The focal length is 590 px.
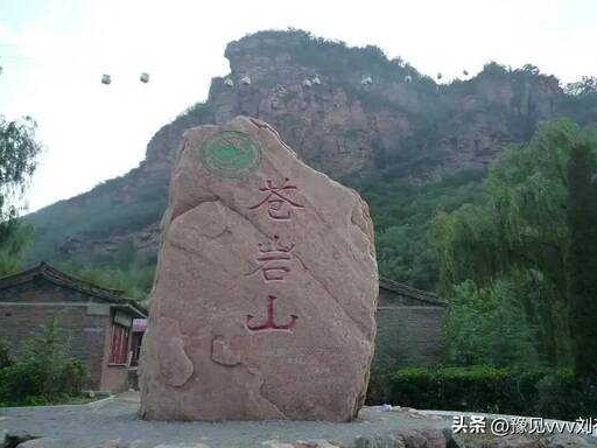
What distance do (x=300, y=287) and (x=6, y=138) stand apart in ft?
44.3

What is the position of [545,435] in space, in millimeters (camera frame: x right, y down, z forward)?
(2039, 1750, 4824)

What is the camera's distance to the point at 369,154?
58.2 m

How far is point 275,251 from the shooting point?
218 inches

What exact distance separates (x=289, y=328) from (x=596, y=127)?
33.9ft

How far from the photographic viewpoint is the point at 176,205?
5739 mm

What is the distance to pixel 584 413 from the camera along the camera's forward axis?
7.56 metres

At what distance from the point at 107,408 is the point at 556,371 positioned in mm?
6228

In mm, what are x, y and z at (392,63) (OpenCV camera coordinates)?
(11523, -19681, 71972)

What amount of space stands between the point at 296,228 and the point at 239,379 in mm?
1491

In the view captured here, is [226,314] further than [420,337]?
No

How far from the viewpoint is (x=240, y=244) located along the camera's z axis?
5.54 meters

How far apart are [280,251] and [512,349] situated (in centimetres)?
856

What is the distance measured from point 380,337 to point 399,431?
10.0 m

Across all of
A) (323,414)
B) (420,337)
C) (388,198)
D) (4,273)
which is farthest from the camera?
(388,198)

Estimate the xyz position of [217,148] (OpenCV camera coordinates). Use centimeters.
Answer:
(-80, -74, 583)

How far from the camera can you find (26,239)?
1716 cm

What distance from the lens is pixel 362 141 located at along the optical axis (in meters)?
58.8

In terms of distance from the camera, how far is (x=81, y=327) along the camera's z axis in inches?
526

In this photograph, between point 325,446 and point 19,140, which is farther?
point 19,140

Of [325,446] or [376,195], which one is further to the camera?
[376,195]

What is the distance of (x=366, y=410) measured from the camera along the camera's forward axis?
6.63m

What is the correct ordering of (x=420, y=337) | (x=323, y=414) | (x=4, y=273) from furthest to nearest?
(x=4, y=273), (x=420, y=337), (x=323, y=414)
